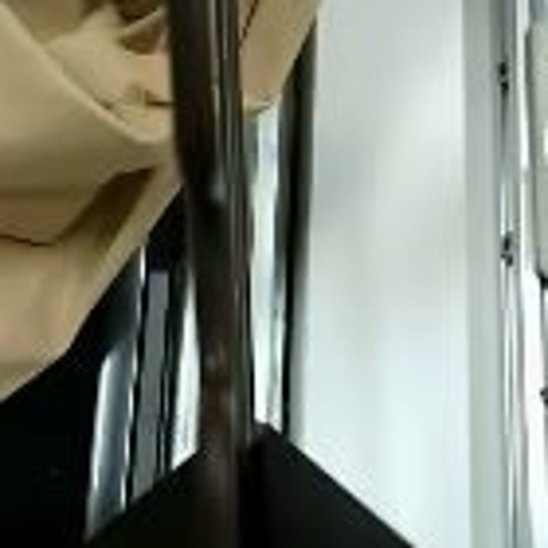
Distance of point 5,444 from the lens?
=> 0.297 m
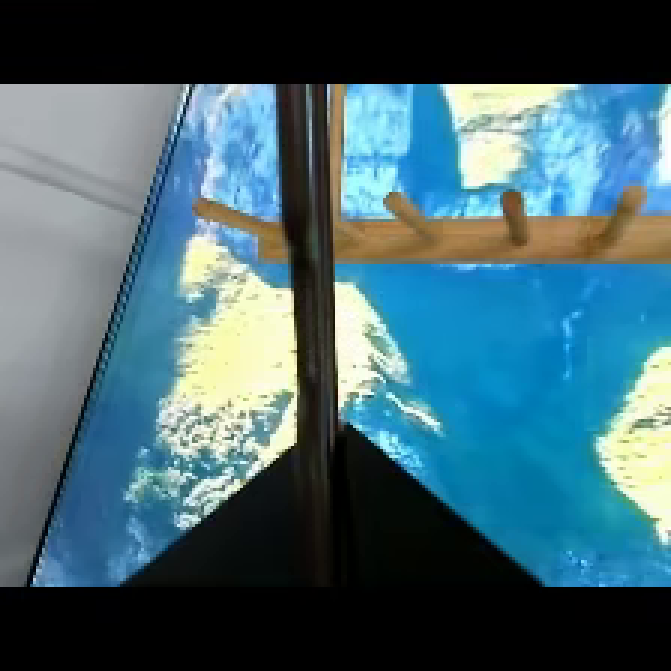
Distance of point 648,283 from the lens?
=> 0.311 m
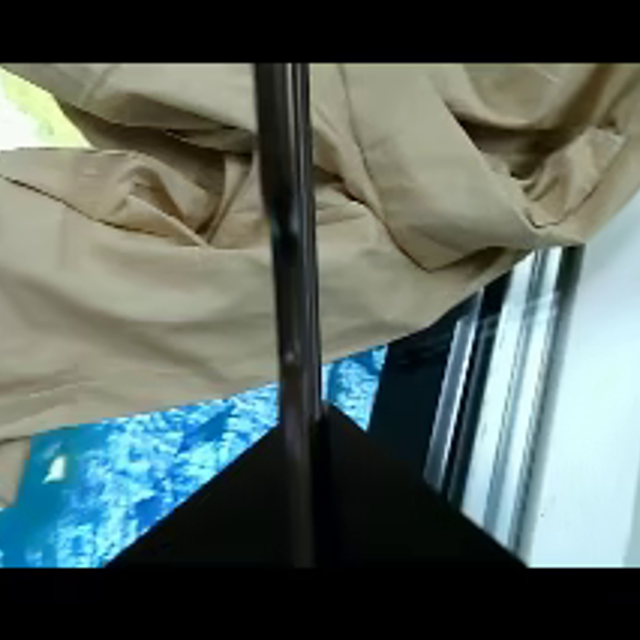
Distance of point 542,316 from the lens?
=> 0.470 m
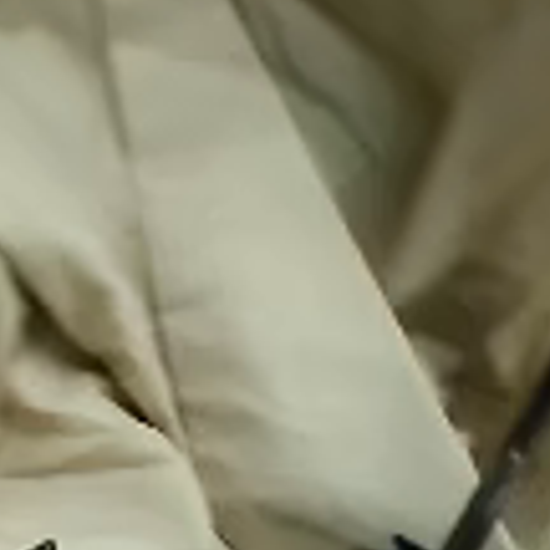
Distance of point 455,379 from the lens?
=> 0.363 m
